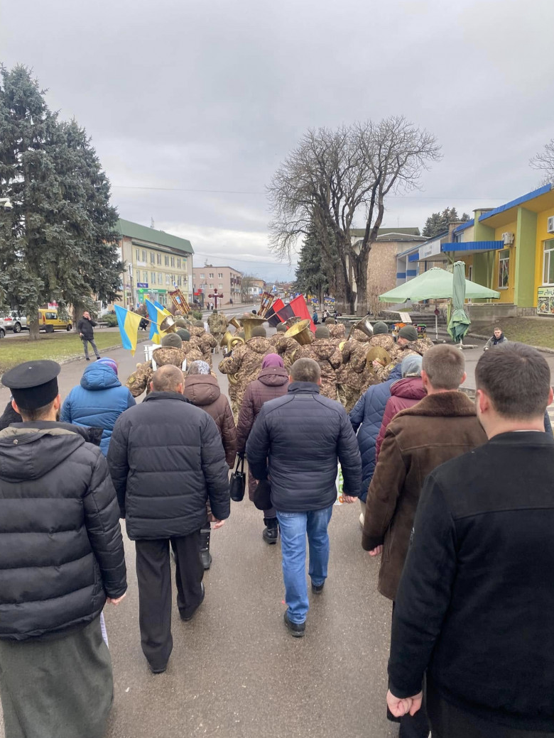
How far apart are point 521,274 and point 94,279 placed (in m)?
25.0

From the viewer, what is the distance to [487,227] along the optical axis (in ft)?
90.4

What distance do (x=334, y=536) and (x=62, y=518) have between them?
331cm

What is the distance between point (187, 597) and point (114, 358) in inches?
701

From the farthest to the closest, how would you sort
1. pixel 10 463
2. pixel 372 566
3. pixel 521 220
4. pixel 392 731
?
1. pixel 521 220
2. pixel 372 566
3. pixel 392 731
4. pixel 10 463

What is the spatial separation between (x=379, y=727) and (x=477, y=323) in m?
22.8

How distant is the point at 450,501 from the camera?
146 centimetres

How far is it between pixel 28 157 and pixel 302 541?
2885 cm

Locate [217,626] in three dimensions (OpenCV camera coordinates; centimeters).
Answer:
(-43, 186, 347)

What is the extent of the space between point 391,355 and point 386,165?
33.9m

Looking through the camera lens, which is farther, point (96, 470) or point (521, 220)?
point (521, 220)

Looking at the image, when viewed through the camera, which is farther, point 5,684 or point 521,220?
point 521,220

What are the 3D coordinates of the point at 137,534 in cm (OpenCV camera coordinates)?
(-88, 105, 304)

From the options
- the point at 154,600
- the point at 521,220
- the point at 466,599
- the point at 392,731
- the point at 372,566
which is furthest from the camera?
the point at 521,220

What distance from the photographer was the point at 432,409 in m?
2.35

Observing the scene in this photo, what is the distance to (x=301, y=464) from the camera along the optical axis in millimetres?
3462

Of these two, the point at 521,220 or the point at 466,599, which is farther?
the point at 521,220

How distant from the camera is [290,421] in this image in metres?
3.45

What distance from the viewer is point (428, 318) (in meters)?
28.3

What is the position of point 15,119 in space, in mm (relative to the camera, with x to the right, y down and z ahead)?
(-14296, -13679, 26342)

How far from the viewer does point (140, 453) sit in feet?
9.98

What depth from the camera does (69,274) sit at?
2685 cm

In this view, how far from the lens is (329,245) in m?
41.1
